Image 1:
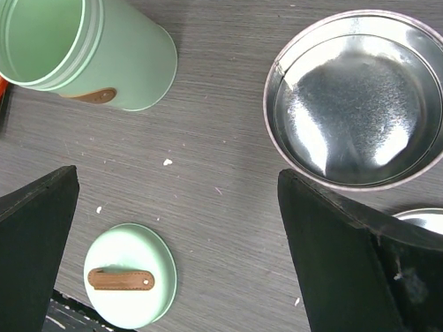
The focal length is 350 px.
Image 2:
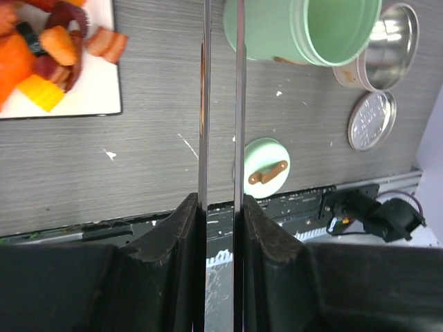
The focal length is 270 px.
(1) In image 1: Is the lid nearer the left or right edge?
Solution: Left
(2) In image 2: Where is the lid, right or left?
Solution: Right
